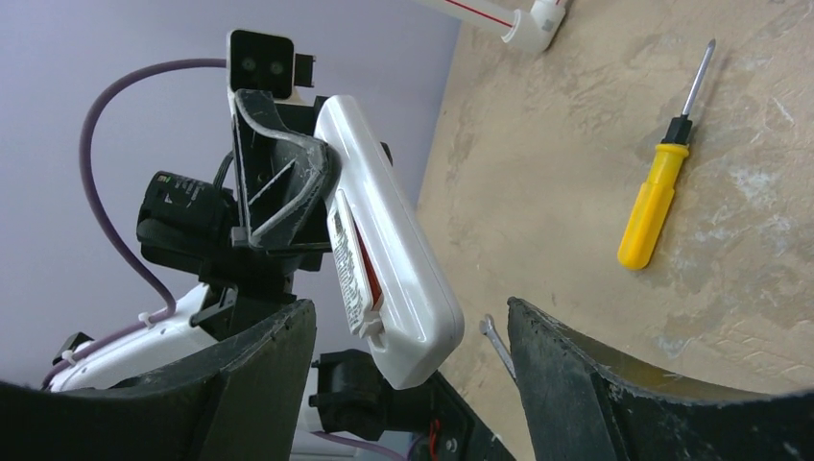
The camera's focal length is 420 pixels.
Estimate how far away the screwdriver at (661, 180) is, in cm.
25.4
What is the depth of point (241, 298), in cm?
32.8
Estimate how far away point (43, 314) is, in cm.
63.6
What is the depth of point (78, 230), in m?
0.637
